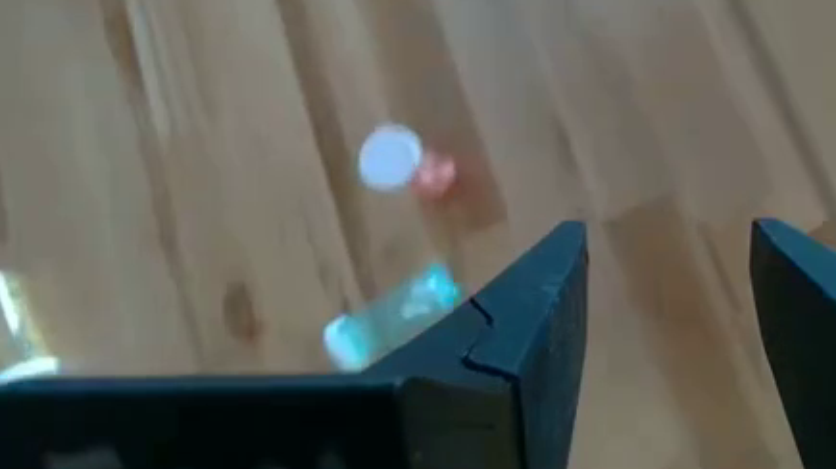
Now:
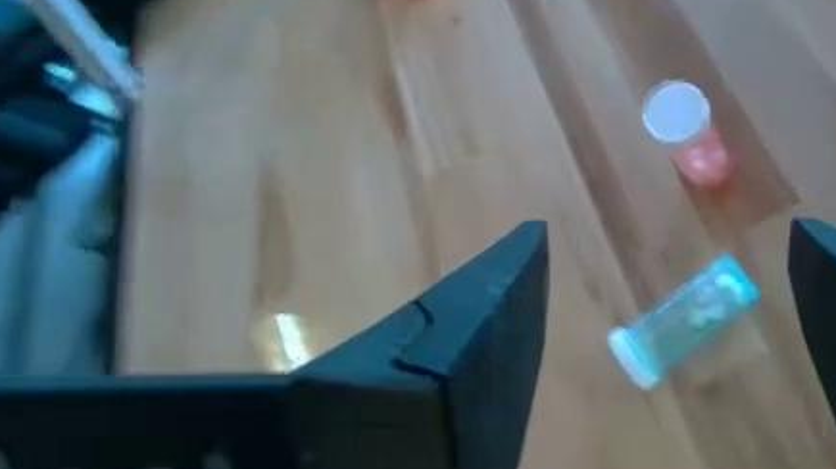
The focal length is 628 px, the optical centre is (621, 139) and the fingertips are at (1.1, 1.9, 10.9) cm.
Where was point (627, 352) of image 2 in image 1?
[341, 338]
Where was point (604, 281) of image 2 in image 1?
[333, 266]
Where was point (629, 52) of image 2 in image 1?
[380, 38]
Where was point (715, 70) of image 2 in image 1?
[456, 71]
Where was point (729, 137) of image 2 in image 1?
[459, 147]
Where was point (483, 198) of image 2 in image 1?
[221, 169]
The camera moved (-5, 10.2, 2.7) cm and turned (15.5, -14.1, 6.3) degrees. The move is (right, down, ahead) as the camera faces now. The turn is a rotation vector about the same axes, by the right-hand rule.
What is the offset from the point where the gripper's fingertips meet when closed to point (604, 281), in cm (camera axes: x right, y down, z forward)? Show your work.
Same point in image 1: (333, 266)
Lens distortion: small
With the camera's turn undone = (333, 266) rotated by (-15.5, 14.1, -6.3) degrees = (511, 465)
Shift in y = 465 - 281 = 184 px
Pixels from centre = 465 - 139 = 326 px
Depth = (focal length * move down - pixels from centre * move ahead) / shift = (628 * 10.2 - 326 * 2.7) / 184 = (6405.6 - 880.2) / 184 = 5525.4 / 184 = 30.0 cm
Right of the camera = (x - centre x) * depth / focal length = (604 - 621) * 30.0 / 628 = -0.8 cm
Down from the camera = (y - centre y) * depth / focal length = (281 - 139) * 30.0 / 628 = 6.8 cm
Offset = (right, down, depth) - fingertips = (-0.8, 6.8, 30.0) - (1.1, 1.9, 10.9) = (-1.9, 4.9, 19.1) cm
Between the fingers? no
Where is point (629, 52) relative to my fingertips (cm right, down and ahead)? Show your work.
Same point in image 1: (380, 38)
Lens distortion: small
With the camera's turn undone = (380, 38) rotated by (-15.5, 14.1, -6.3) degrees = (546, 228)
Shift in y = 228 - 52 = 176 px
Pixels from centre = 228 - 139 = 89 px
Depth = (focal length * move down - pixels from centre * move ahead) / shift = (628 * 10.2 - 89 * 2.7) / 176 = (6405.6 - 240.3) / 176 = 6165.3 / 176 = 35.0 cm
Right of the camera = (x - centre x) * depth / focal length = (629 - 621) * 35.0 / 628 = 0.4 cm
Down from the camera = (y - centre y) * depth / focal length = (52 - 139) * 35.0 / 628 = -4.8 cm
Offset = (right, down, depth) - fingertips = (0.4, -4.8, 35.0) - (1.1, 1.9, 10.9) = (-0.7, -6.7, 24.1) cm
Between the fingers? no
